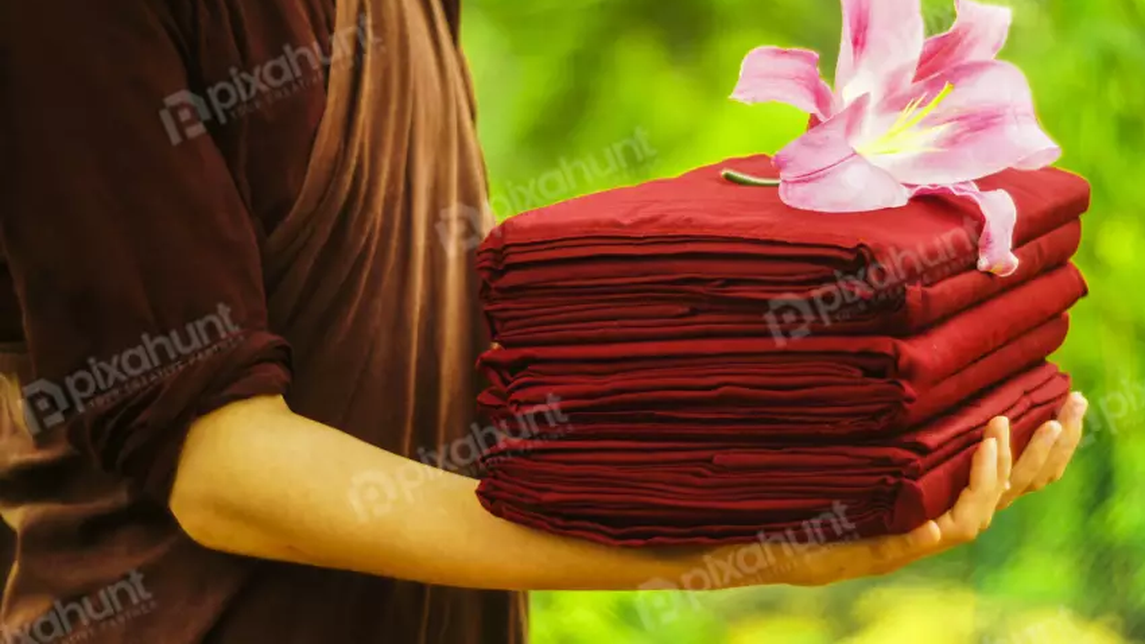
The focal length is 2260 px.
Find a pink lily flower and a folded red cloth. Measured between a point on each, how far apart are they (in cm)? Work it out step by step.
Pink lily flower: at (901, 99), depth ≈ 114.9 cm
Folded red cloth: at (757, 258), depth ≈ 105.9 cm
Gap in the image plane ≈ 10.9 cm
Depth gap = 114.9 - 105.9 = 9.0 cm
Distance = √(gap in the image plane² + depth gap²) = √(10.9² + 9.0²) = 14.1 cm
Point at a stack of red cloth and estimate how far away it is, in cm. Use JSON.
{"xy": [763, 357], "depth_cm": 106.4}
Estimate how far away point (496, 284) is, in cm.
111.4
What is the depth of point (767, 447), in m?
1.068
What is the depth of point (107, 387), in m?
1.069
